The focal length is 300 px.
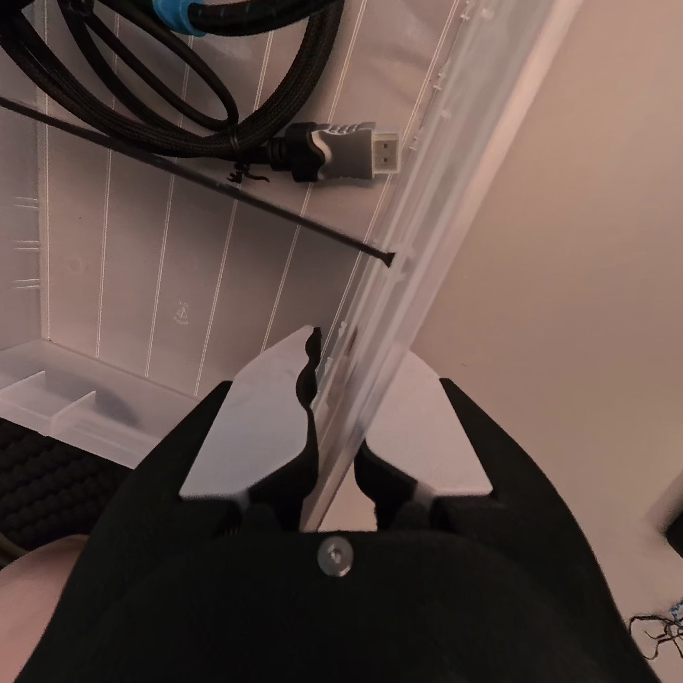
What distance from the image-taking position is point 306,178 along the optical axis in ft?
0.464

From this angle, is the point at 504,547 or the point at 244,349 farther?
the point at 244,349

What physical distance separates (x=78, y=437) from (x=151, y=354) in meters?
0.058

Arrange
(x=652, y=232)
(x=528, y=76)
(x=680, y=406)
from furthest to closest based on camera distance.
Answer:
(x=680, y=406) → (x=652, y=232) → (x=528, y=76)

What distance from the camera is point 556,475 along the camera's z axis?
181mm

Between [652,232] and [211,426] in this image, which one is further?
[652,232]

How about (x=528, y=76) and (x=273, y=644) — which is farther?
(x=528, y=76)

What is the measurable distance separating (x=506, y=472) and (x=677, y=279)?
0.495 feet

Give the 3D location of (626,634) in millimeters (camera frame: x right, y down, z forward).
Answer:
(42, 44, 44)

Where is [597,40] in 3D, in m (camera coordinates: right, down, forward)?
(0.098, -0.115, 0.118)

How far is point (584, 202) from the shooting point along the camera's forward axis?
0.136 metres

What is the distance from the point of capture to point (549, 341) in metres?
0.157

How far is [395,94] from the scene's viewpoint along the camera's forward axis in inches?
5.21

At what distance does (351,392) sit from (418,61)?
14.0cm

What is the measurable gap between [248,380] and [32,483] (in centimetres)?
25.0

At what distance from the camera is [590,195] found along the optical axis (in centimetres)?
13.4

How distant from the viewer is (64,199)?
0.545ft

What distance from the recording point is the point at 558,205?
0.450 ft

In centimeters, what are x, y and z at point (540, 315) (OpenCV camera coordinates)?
(10.1, -1.3, 15.3)

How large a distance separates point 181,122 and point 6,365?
17.8cm

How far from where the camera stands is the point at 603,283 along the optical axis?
0.475 feet

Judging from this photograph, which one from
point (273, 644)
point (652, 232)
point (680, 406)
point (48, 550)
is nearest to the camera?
point (273, 644)

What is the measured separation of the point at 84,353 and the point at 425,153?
23.5cm
